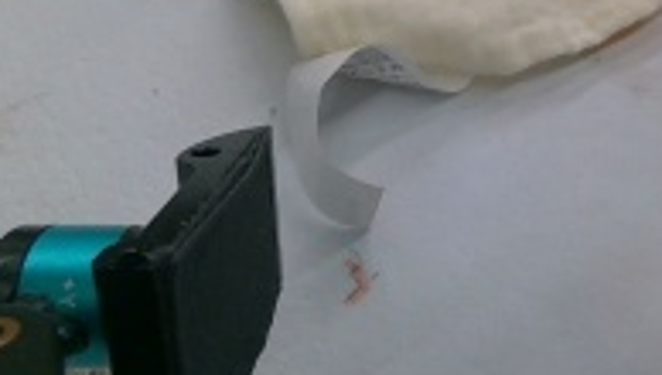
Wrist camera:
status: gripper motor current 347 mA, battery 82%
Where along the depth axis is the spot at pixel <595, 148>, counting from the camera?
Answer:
approximately 0.181 m
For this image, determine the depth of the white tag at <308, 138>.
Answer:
approximately 0.184 m
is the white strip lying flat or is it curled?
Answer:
it's curled over into a bend.
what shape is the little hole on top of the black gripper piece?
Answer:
it looks round, seen as an oval from this angle.
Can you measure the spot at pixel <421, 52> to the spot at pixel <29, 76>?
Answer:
approximately 0.107 m
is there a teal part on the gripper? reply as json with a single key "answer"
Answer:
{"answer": "yes"}
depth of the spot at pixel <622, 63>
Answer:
approximately 0.196 m
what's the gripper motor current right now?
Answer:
347 mA
